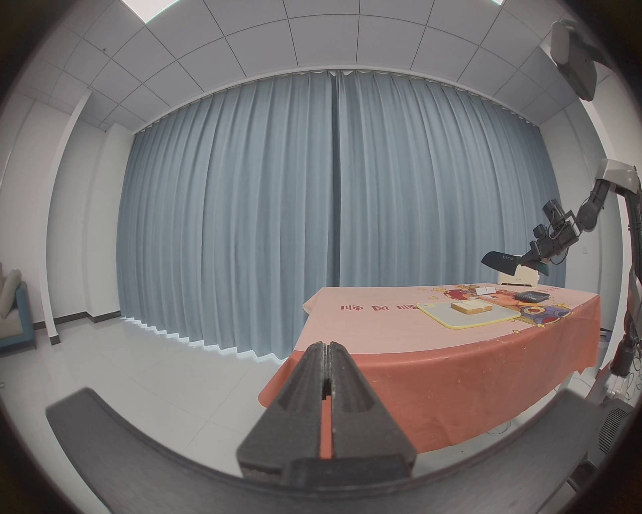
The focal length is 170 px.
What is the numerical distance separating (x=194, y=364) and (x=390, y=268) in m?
1.812

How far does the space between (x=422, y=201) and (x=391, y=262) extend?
1.812 ft

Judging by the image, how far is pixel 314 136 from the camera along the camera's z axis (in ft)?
4.256

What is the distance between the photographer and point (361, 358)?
232mm

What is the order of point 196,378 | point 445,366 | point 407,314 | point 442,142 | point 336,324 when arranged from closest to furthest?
point 445,366, point 336,324, point 407,314, point 196,378, point 442,142

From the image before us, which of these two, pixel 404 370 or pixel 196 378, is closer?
pixel 404 370

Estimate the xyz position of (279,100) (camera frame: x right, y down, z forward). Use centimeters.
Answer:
(-41.3, -152.8, 134.0)

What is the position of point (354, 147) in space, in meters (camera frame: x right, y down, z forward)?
(0.280, -0.896, 1.291)

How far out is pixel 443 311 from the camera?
0.398 metres

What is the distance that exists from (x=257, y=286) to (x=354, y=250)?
0.825 m

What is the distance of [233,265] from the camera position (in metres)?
1.366

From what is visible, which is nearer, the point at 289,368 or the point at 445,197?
the point at 289,368

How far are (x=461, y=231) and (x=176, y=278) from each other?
265.9 centimetres

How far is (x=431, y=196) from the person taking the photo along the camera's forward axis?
4.014 feet

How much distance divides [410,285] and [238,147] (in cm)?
192.1

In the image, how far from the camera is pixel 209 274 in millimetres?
1402

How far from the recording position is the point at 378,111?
1277 mm

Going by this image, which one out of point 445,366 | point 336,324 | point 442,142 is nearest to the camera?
point 445,366

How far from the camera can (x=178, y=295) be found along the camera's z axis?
4.698ft

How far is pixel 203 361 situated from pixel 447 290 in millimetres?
1836

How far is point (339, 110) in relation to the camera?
1258 millimetres

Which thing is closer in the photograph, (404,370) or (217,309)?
(404,370)

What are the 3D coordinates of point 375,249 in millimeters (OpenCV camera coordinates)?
(405, -44, 1277)
